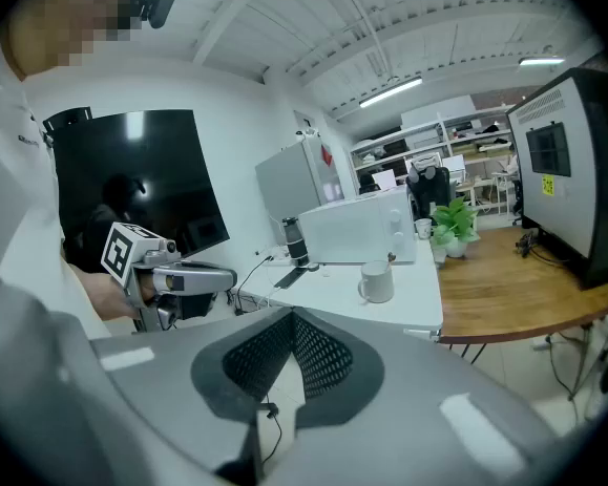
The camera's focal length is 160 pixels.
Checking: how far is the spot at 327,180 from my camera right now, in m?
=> 1.139
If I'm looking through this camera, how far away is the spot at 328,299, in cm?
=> 49.6
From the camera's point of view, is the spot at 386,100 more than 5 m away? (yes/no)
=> No.
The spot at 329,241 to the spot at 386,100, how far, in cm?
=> 415.7
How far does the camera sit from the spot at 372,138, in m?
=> 4.067
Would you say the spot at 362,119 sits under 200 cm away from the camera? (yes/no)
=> No.
